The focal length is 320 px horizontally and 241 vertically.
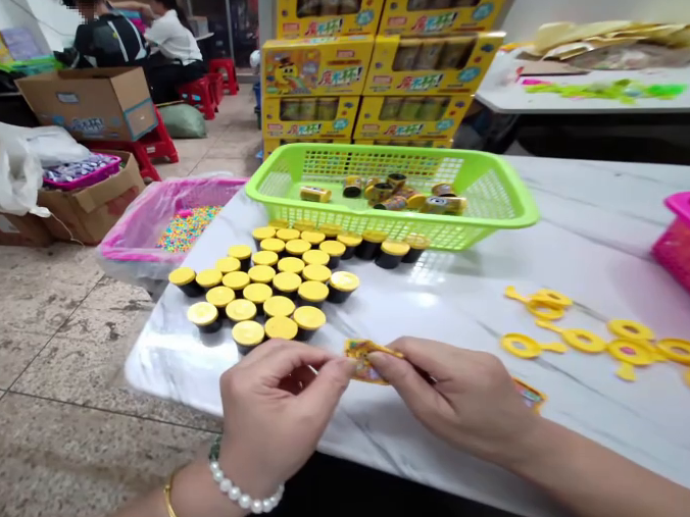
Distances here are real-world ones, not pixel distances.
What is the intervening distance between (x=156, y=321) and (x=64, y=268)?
4.410 ft

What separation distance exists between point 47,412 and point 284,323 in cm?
107.1

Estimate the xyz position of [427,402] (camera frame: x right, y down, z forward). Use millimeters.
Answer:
(50, 127, 243)

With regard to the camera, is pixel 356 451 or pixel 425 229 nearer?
pixel 356 451

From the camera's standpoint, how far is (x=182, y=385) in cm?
27.8

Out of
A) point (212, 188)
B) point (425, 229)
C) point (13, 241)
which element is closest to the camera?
point (425, 229)

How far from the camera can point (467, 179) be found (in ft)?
1.996

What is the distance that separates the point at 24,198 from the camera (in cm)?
84.2

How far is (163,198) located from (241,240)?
0.316 m

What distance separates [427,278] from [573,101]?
1.039 m

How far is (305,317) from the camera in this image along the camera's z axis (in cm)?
32.1

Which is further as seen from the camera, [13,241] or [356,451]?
[13,241]

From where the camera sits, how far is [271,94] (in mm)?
534

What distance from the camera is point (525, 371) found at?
15.01 inches

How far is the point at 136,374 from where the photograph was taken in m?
0.273

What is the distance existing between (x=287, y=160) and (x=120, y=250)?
35.6 cm

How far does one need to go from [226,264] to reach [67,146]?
1.511 meters

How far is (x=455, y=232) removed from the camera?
1.521 ft

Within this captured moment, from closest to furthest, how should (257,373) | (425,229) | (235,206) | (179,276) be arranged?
(257,373) < (179,276) < (425,229) < (235,206)

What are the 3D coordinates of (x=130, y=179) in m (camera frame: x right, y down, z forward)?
(-0.976, -0.501, 1.270)

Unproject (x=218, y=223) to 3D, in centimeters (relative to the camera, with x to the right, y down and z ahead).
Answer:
(-20.1, -7.7, 48.8)

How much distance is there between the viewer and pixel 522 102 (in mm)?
1101
